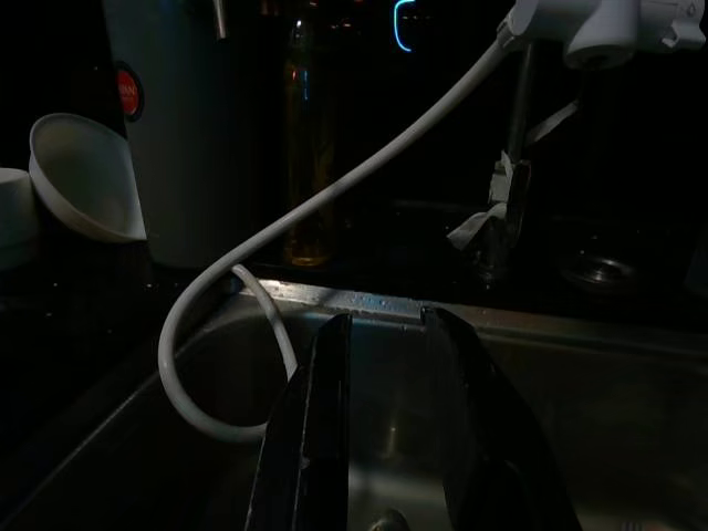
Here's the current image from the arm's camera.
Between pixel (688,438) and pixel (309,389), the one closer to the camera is pixel (309,389).
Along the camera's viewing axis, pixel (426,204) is 484 millimetres out.
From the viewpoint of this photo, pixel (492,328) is 394 millimetres away.
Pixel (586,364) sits 381 millimetres from the camera.
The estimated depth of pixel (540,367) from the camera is 390 millimetres.
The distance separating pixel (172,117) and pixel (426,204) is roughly 266 millimetres.
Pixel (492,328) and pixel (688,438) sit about 187 millimetres from each other.
